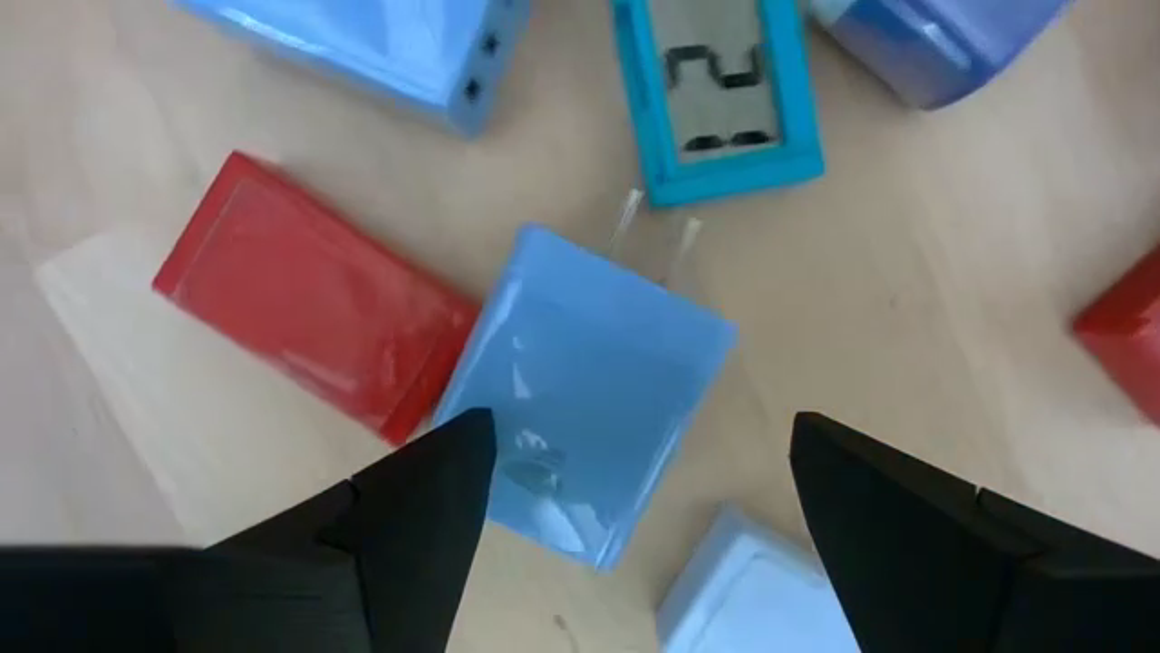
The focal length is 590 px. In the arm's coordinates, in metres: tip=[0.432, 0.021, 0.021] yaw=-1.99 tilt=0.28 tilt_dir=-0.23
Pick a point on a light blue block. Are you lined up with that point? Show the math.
Light blue block: at (580, 409)
Spot straight below the gripper: (639, 434)
Offset right in the picture ≈ -0.010 m
Offset up in the picture ≈ 0.005 m
Picture right, in the arm's axes = (cos(yaw), sin(yaw)) = (cos(-1.99), sin(-1.99)) = (-0.407, -0.913)
Picture up, in the arm's axes = (-sin(yaw), cos(yaw)) = (0.913, -0.407)
Move = offset right × picture right + offset up × picture up = -0.010 × (-0.407, -0.913) + 0.005 × (0.913, -0.407) = (0.009, 0.007) m
Target = tip + move = (0.432, 0.021) + (0.009, 0.007) = (0.441, 0.028) m
Distance to move = √(0.009² + 0.007²) = 0.011 m
Lined up (within 0.02 m)? 0.011 < 0.02, so yes
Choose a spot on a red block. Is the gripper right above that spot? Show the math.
Red block: at (310, 318)
Spot straight below the gripper: (639, 434)
Offset right in the picture ≈ -0.071 m
Offset up in the picture ≈ 0.021 m
Picture right, in the arm's axes = (cos(yaw), sin(yaw)) = (cos(-1.99), sin(-1.99)) = (-0.407, -0.913)
Picture up, in the arm's axes = (-sin(yaw), cos(yaw)) = (0.913, -0.407)
Move = offset right × picture right + offset up × picture up = -0.071 × (-0.407, -0.913) + 0.021 × (0.913, -0.407) = (0.048, 0.056) m
Target = tip + move = (0.432, 0.021) + (0.048, 0.056) = (0.480, 0.077) m
Distance to move = √(0.048² + 0.056²) = 0.074 m
Lined up (within 0.02 m)? 0.074 ≥ 0.02, so no
